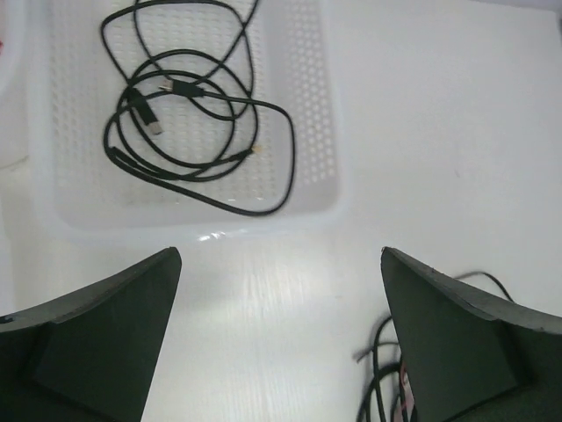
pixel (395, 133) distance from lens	48 cm
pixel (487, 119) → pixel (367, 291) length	34 cm
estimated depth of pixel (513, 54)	57 cm
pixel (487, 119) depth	53 cm
